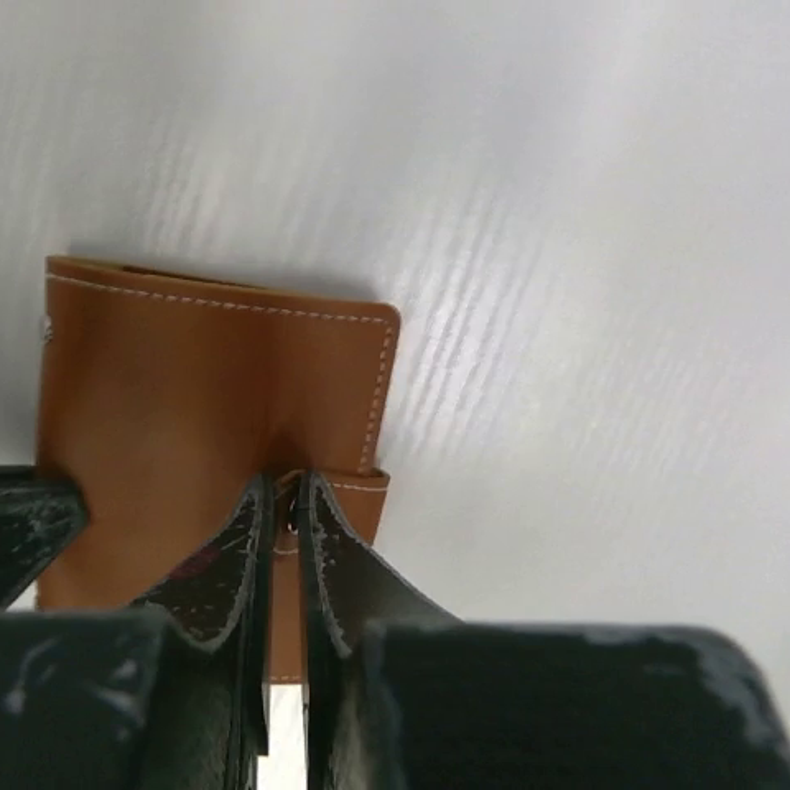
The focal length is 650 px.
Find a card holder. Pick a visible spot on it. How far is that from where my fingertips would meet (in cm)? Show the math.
Where the fingertips would meet: pixel (291, 488), depth ≈ 14.9 cm
Card holder: pixel (188, 385), depth ≈ 14.6 cm
Forward = object depth - fingertip depth = 14.6 - 14.9 = -0.3 cm
Right of the fingertips ≈ -2.3 cm
Down from the fingertips ≈ -2.3 cm
Total distance = √(forward² + right² + down²) = √((-0.3)² + (-2.3)² + (-2.3)²) = 3.3 cm
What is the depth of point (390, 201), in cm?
14.9
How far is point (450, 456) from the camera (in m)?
0.170
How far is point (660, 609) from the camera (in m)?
0.187
